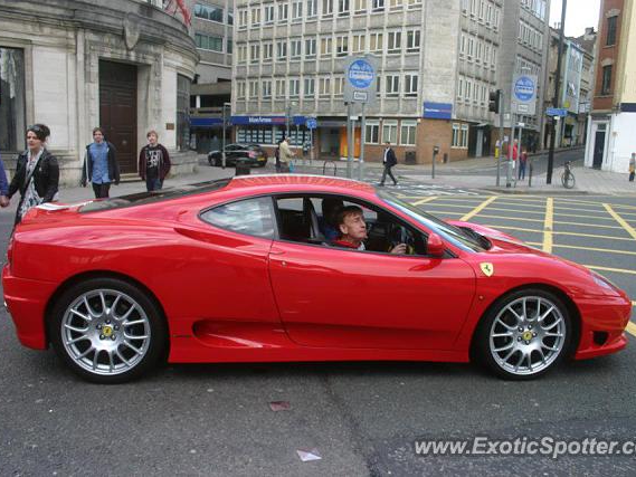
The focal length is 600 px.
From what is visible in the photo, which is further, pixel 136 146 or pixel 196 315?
pixel 136 146

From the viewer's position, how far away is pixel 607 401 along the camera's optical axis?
12.5 ft

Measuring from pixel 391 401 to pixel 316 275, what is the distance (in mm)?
906

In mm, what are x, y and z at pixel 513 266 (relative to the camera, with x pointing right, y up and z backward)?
(1318, -188, -4051)

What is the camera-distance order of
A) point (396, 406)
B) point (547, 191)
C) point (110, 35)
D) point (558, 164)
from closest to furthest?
point (396, 406)
point (110, 35)
point (547, 191)
point (558, 164)

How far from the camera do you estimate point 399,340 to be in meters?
4.00

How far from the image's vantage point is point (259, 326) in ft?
12.8

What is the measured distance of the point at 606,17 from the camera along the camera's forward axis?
135 ft

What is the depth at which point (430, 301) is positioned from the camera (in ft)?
12.8

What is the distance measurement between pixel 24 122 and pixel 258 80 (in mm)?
42301

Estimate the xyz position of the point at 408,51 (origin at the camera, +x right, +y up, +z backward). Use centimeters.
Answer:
(693, 1429, -4614)

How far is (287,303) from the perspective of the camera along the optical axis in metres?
3.84

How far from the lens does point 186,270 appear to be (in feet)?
12.5

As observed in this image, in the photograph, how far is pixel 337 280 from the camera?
385cm

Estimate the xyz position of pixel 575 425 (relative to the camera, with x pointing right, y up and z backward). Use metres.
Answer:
(1.48, -1.08, -3.47)

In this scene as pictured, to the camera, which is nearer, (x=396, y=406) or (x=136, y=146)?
(x=396, y=406)

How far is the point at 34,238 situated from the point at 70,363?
0.84m

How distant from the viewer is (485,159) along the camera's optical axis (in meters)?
51.8

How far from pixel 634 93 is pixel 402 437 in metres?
38.7

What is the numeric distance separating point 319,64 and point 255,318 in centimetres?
5081

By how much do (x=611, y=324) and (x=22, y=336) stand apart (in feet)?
12.9

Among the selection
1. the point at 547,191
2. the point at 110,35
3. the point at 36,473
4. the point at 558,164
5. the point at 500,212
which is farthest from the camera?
the point at 558,164

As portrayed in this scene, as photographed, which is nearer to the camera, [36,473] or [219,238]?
[36,473]
